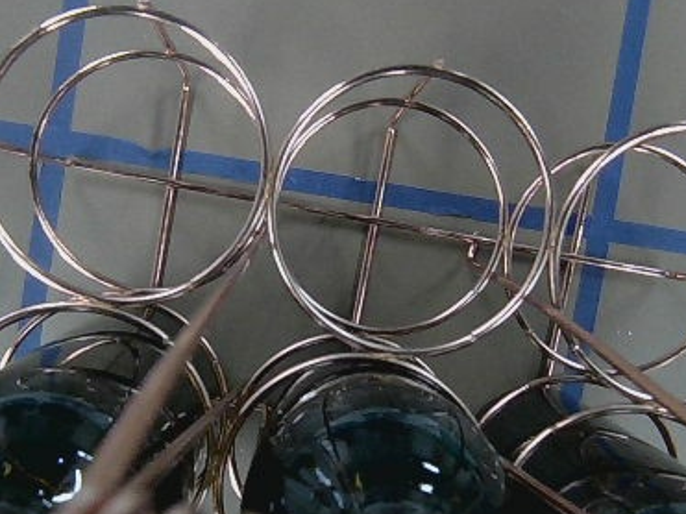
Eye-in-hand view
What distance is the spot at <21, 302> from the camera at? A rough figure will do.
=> 0.36 m
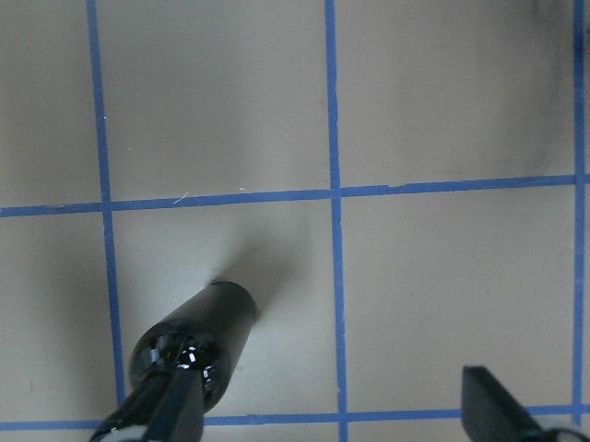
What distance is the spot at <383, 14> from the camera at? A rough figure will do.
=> 0.42 m
